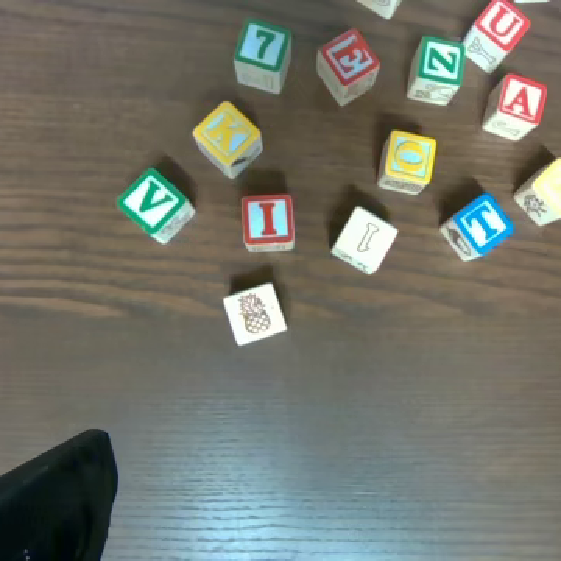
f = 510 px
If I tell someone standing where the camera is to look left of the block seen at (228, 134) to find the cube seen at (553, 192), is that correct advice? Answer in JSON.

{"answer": "no"}

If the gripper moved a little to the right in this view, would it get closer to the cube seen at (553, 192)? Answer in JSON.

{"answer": "yes"}

